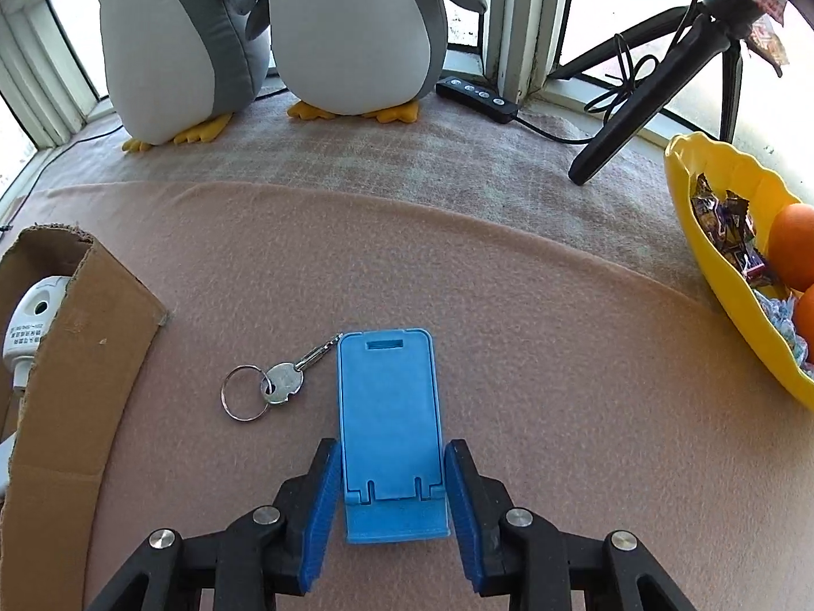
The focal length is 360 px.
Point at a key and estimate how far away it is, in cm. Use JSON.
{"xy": [286, 376], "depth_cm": 14.4}
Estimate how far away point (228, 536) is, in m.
0.067
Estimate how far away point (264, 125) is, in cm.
23.0
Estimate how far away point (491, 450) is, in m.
0.130
